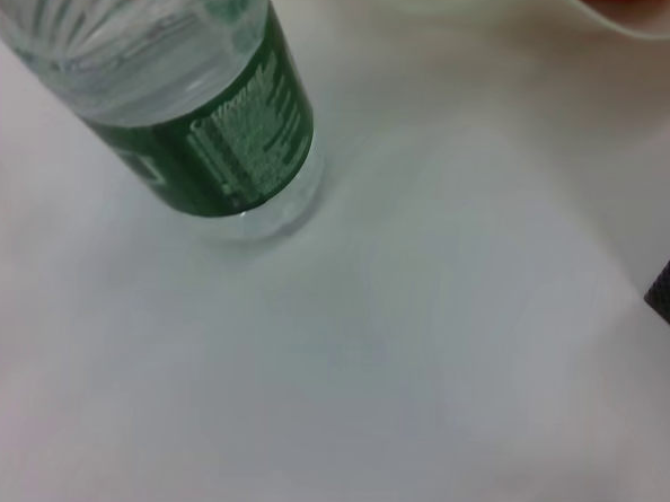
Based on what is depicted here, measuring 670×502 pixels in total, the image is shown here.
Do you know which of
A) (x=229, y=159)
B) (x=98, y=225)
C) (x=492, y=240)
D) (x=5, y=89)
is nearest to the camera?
(x=229, y=159)

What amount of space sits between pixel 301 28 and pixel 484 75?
7.6cm

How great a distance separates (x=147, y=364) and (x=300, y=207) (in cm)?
7.4

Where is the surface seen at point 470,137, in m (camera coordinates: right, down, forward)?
(0.047, -0.040, 0.239)

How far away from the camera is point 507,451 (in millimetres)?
197

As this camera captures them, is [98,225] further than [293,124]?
Yes

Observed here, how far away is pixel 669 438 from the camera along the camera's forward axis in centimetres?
19.0

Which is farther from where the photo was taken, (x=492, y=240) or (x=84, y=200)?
(x=84, y=200)

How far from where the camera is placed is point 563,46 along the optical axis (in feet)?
0.808

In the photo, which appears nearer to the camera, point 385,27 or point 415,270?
point 415,270

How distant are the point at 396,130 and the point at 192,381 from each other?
0.113 m

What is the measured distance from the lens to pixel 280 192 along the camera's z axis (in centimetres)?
21.3

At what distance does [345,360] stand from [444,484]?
4.7 centimetres

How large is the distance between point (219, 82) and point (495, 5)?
0.137 metres

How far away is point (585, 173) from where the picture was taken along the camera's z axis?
0.742 feet

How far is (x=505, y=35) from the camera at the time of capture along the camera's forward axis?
25.3 cm

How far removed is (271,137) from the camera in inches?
7.53

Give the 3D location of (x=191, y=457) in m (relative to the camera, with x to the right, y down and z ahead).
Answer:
(-0.045, 0.065, 0.214)

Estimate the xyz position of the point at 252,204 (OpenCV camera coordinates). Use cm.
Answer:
(-2.6, -1.4, 21.0)

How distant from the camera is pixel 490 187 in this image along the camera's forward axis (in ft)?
0.757

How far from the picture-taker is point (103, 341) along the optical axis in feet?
0.774

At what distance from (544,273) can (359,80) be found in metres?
0.101

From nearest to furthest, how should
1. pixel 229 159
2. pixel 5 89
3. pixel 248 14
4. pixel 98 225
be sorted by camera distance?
pixel 248 14 → pixel 229 159 → pixel 98 225 → pixel 5 89
